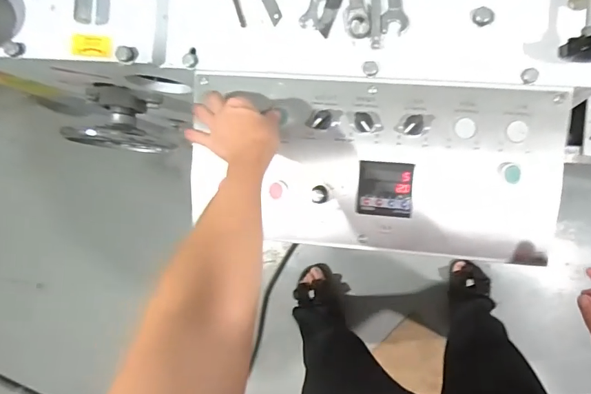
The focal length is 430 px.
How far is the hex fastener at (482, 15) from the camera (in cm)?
54.0
